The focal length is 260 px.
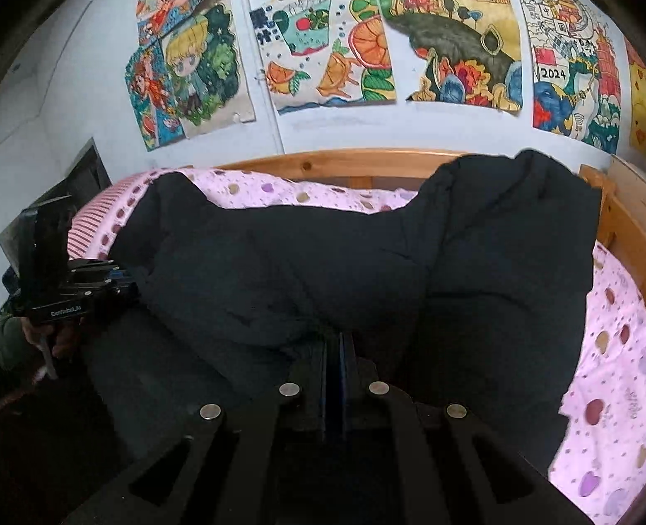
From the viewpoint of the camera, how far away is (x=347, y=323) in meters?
0.123

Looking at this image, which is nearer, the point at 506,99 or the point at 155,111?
the point at 506,99

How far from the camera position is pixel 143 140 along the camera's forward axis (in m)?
0.659

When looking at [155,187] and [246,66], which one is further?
[246,66]

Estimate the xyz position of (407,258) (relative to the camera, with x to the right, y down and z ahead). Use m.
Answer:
(0.047, -0.002, 0.139)

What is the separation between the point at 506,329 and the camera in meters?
0.098

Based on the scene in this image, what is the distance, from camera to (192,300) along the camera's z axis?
14.6cm

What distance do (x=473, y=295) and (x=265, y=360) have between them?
0.364 feet

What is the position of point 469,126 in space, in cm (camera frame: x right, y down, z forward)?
(27.6, -26.3, 37.6)

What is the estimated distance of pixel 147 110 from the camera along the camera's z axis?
0.568 meters

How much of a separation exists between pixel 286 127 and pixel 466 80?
1.286ft

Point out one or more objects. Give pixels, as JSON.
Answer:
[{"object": "bed", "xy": [608, 367]}]

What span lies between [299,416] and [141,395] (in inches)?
4.35

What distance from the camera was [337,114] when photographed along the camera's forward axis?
18.01 inches

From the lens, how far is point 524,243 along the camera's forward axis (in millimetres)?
113

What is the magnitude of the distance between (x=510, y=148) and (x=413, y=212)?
16.52 inches

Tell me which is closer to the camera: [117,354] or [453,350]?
[453,350]

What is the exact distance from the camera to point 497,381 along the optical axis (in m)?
0.087
